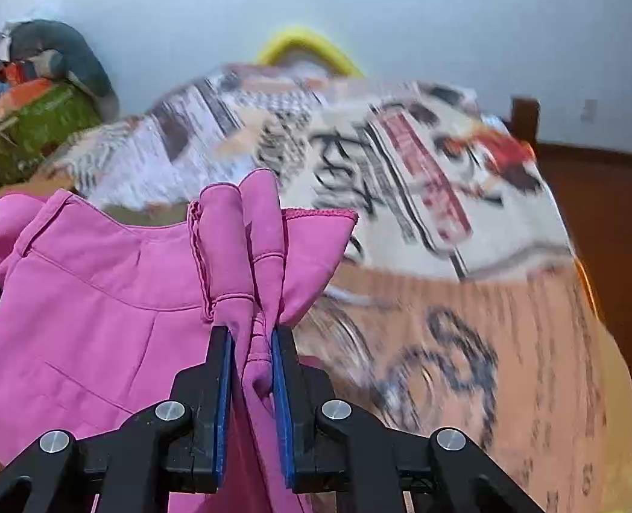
Tell me if the point at (195, 56) is beyond 1900 millimetres from the camera. (yes/no) no
Which is the more faraway one, the bed @ (468, 307) or the point at (286, 386)? Answer in a sentence. It may not be in the frame, in which case answer NOT_FOUND. Of the pair the bed @ (468, 307) and the point at (286, 386), the one farther out is the bed @ (468, 307).
If you measured straight from the pink pants @ (88, 331) to the point at (456, 439) with a ruler, what would you get? I need it in millimeters. Answer in a sentence. It may not be in the frame, in which case answer NOT_FOUND. The segment joining the pink pants @ (88, 331) and the point at (456, 439) has a length of 163 millimetres.
